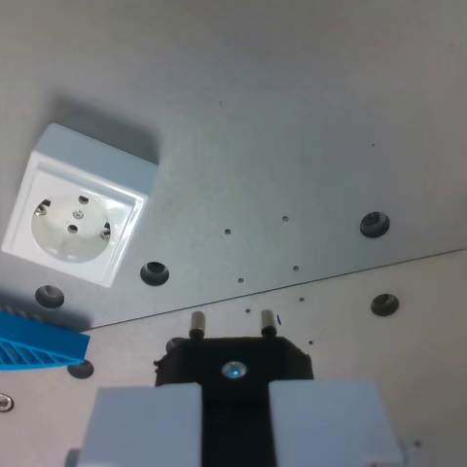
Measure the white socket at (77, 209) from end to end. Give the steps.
Physical size ~ 7.1 cm
Edge pixels: (56, 269), (101, 143)
Size in the image = sqrt((101 - 56)**2 + (269 - 143)**2) = 134 px
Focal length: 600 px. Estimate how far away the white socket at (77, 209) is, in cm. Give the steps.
Depth = focal length * physical size / size in the image = 600 * 7.1 / 134 = 31.8 cm
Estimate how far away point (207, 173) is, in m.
0.343
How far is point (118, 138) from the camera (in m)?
0.332
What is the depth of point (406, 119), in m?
0.333
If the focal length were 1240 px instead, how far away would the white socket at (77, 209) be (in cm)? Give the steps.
Depth = focal length * physical size / size in the image = 1240 * 7.1 / 134 = 65.7 cm
